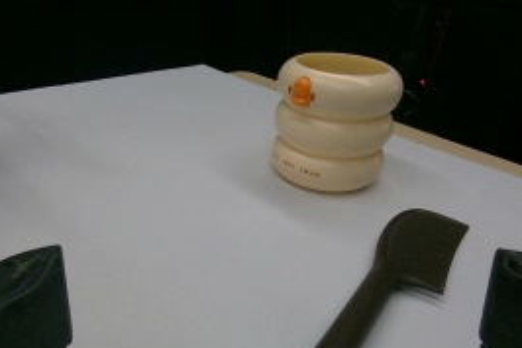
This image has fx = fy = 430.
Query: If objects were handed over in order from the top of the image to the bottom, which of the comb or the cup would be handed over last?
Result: the comb
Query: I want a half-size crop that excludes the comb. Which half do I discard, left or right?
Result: right
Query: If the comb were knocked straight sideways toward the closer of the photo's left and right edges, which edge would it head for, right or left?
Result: right
